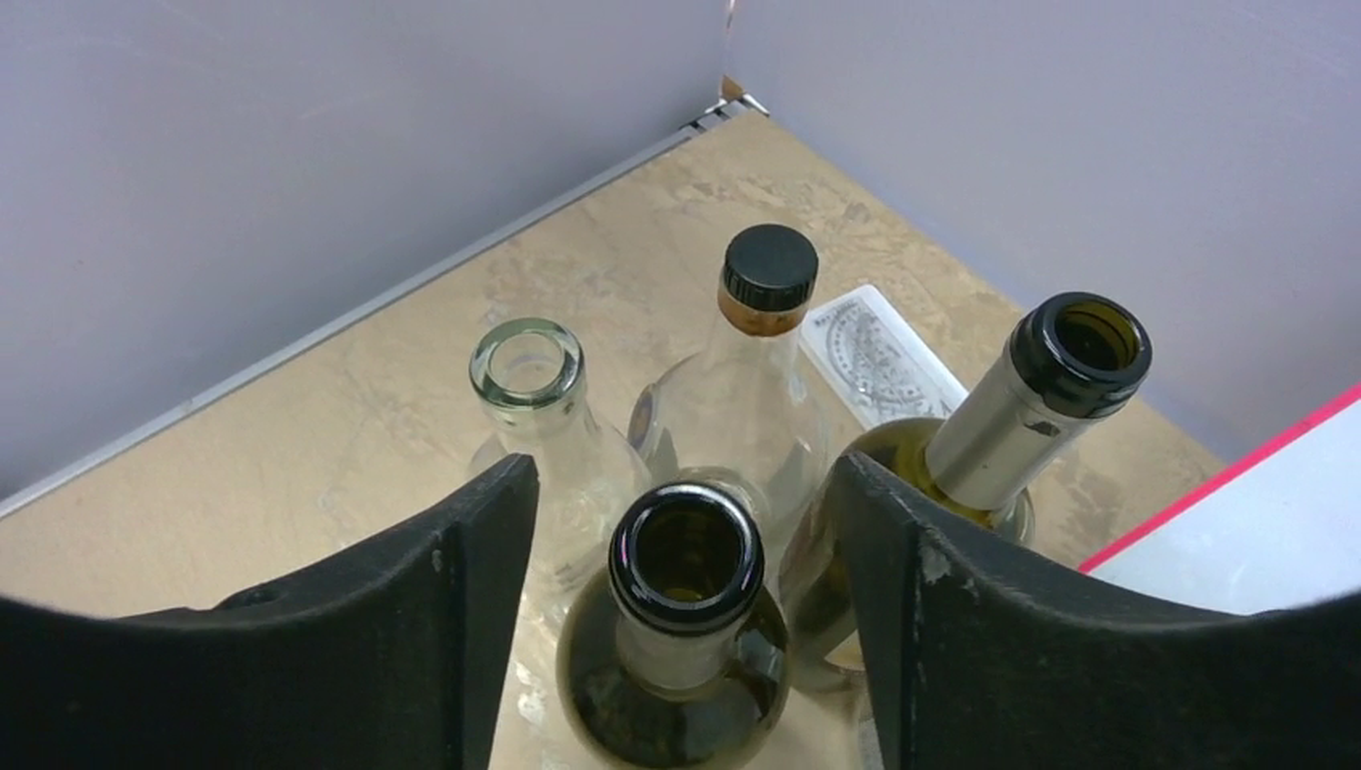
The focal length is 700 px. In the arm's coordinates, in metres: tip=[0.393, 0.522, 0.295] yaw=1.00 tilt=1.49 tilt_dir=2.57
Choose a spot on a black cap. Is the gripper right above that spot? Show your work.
Black cap: at (772, 255)
Going straight down, the gripper lands at: (662, 705)
Error right in the picture ≈ 0.026 m
Error up in the picture ≈ 0.081 m
Picture right, in the arm's axes = (cos(yaw), sin(yaw)) = (cos(1.00), sin(1.00)) = (0.540, 0.841)
Picture up, in the arm's axes = (-sin(yaw), cos(yaw)) = (-0.841, 0.540)
Move = error right · picture right + error up · picture up = 0.026 · (0.540, 0.841) + 0.081 · (-0.841, 0.540) = (-0.054, 0.066) m
Target = tip + move = (0.393, 0.522) + (-0.054, 0.066) = (0.339, 0.588) m
Length of the move = √((-0.054)² + 0.066²) = 0.085 m
Lined up (within 0.02 m)? 0.085 ≥ 0.02, so no
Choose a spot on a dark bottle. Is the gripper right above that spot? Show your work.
Dark bottle: at (673, 669)
Going straight down, the gripper lands at: (662, 705)
Error right in the picture ≈ -0.002 m
Error up in the picture ≈ -0.034 m, ignoring height (the point only appears above the landing spot because of the viewpoint)
Picture right, in the arm's axes = (cos(yaw), sin(yaw)) = (cos(1.00), sin(1.00)) = (0.540, 0.841)
Picture up, in the arm's axes = (-sin(yaw), cos(yaw)) = (-0.841, 0.540)
Move = error right · picture right + error up · picture up = -0.002 · (0.540, 0.841) + (-0.034) · (-0.841, 0.540) = (0.028, -0.020) m
Target = tip + move = (0.393, 0.522) + (0.028, -0.020) = (0.421, 0.502) m
Length of the move = √(0.028² + (-0.020)²) = 0.034 m
Lined up (within 0.02 m)? 0.034 ≥ 0.02, so no
